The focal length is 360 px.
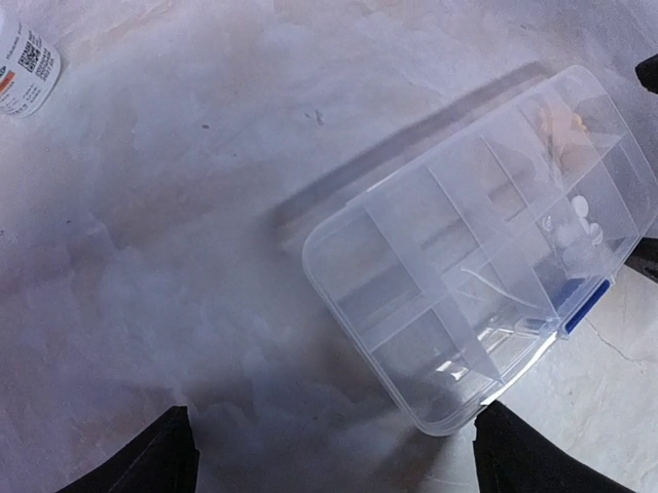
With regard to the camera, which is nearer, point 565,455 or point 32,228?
point 565,455

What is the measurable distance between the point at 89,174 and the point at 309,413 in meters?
0.107

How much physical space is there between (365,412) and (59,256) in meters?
0.113

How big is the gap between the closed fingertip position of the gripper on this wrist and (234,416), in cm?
3.0

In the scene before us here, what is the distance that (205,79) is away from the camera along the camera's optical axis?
0.366 feet

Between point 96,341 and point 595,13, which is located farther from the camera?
point 595,13

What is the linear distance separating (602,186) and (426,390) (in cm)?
11.1

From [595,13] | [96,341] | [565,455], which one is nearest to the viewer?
[565,455]

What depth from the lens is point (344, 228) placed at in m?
0.109

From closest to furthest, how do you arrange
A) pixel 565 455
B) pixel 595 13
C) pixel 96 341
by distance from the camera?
pixel 565 455
pixel 96 341
pixel 595 13

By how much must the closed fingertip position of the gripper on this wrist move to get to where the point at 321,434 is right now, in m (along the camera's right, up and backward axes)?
(-0.004, -0.006, -0.006)

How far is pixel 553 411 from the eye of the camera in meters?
0.107

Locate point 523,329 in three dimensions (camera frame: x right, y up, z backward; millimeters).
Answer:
(66, -28, -110)

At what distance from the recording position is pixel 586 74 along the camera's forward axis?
12.9cm

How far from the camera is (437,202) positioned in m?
0.113

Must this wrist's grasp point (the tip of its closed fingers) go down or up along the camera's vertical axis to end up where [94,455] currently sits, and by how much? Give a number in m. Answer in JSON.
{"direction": "down", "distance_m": 0.021}

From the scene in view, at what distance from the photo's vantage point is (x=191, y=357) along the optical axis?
10.0cm

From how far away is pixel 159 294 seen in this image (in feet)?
0.333

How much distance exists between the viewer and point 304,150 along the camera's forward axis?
111 mm

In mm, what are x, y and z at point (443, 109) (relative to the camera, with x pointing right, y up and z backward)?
(40, 48, -117)

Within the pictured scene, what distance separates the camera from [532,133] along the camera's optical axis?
0.120 meters

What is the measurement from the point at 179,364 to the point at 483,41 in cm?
16.4

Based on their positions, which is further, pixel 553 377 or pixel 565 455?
pixel 553 377

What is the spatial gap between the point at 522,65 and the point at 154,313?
6.58 inches

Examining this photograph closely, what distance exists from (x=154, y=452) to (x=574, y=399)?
5.53 inches

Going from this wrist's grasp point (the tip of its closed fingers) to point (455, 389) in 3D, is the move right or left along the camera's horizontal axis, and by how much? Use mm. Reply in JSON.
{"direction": "right", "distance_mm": 39}

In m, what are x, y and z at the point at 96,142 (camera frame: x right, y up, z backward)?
(-0.082, 0.037, -0.106)
